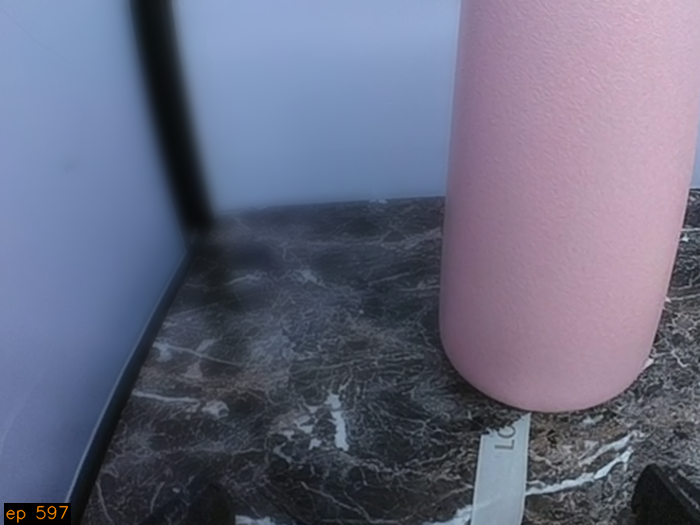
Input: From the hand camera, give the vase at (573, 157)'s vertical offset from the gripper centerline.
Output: Shift 1.8 inches up to line up.
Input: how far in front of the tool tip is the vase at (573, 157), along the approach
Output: It's 4.2 inches.
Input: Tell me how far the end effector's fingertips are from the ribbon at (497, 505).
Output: About 5.0 inches.
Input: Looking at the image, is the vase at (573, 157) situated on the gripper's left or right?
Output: It's right for the vase at (573, 157).
